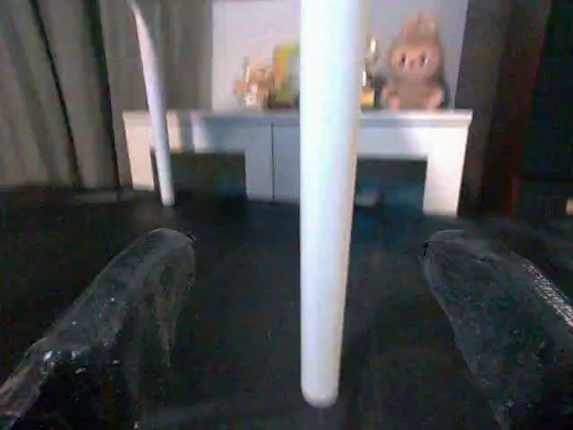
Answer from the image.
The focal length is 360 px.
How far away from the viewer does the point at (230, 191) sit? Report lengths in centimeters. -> 76.9 cm
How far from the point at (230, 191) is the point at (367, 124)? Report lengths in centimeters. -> 31.7 cm
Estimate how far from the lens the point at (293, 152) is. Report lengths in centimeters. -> 69.9 cm
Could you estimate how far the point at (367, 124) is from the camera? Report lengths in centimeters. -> 64.9 cm
